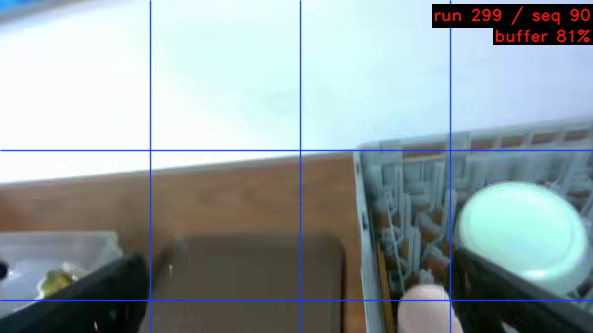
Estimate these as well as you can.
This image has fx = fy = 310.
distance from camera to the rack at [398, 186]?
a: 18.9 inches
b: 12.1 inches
a
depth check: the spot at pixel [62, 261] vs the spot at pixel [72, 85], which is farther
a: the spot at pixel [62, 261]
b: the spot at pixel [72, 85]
b
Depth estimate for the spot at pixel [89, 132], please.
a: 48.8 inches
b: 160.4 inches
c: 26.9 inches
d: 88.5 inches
c
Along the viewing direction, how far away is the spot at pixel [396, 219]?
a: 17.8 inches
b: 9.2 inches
a
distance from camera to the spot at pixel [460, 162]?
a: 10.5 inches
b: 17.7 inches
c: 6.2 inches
b
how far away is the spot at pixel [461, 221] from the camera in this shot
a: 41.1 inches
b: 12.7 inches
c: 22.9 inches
b
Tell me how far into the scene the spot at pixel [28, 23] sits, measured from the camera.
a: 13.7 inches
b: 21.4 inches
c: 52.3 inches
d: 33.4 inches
b
